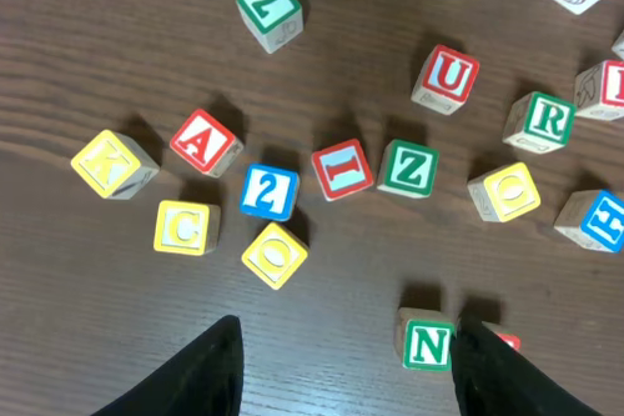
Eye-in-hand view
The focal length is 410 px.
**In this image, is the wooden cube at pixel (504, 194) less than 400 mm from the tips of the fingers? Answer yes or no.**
Yes.

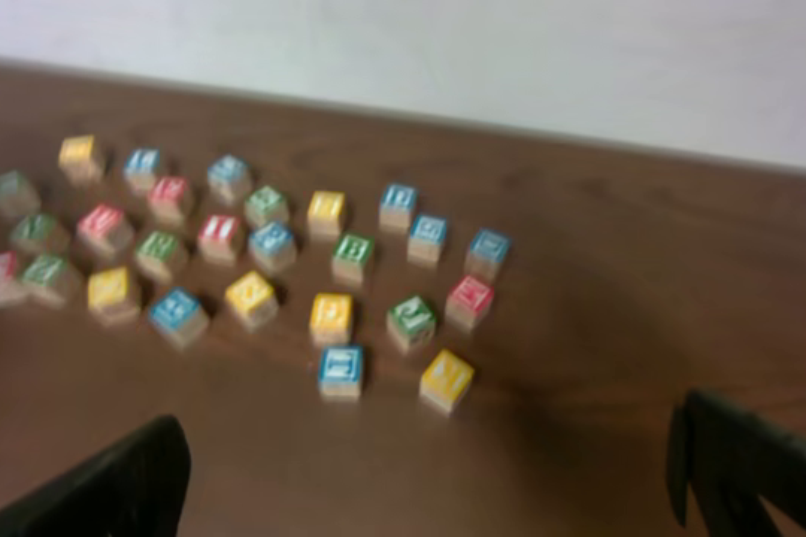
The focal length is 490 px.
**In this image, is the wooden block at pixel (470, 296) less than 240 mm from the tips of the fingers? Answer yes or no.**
No.

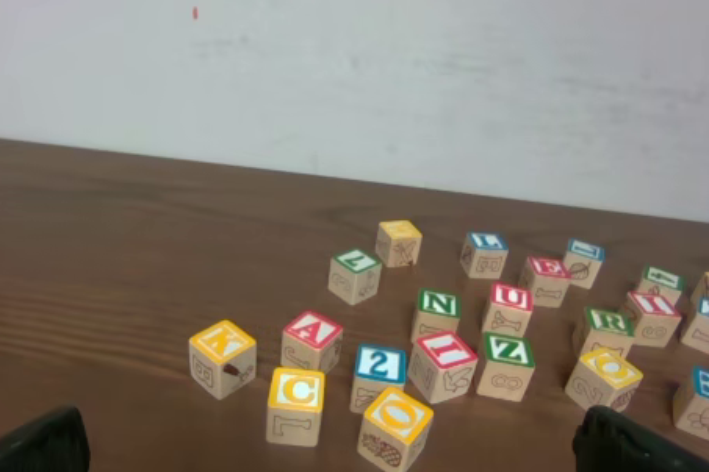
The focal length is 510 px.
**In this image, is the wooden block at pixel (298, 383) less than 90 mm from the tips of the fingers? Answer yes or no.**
No.

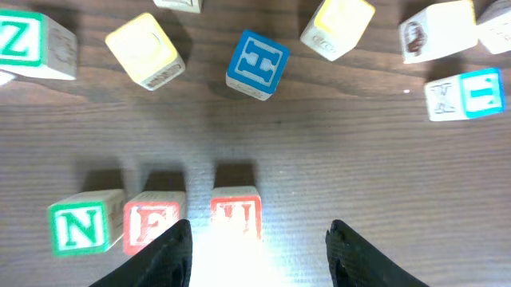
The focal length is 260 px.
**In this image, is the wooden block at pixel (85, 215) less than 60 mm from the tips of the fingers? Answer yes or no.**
No.

